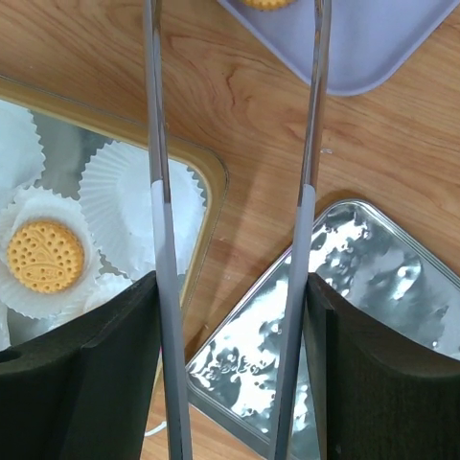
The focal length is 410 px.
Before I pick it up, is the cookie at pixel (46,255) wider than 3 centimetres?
yes
